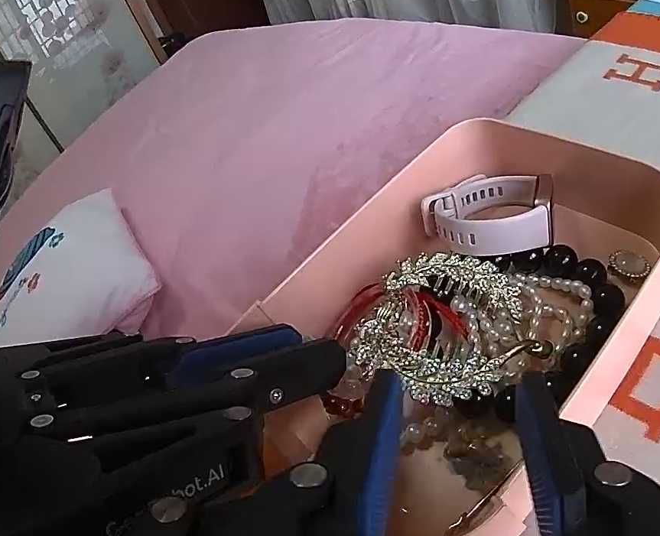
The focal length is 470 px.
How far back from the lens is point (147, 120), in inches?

Roughly 47.3 in.

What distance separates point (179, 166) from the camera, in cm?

Roughly 83.9 cm.

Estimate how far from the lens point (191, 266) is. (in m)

Roughly 0.590 m.

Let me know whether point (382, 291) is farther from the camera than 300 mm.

No.

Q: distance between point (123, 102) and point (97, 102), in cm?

Roughly 89.5 cm.

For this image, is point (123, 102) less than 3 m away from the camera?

Yes.

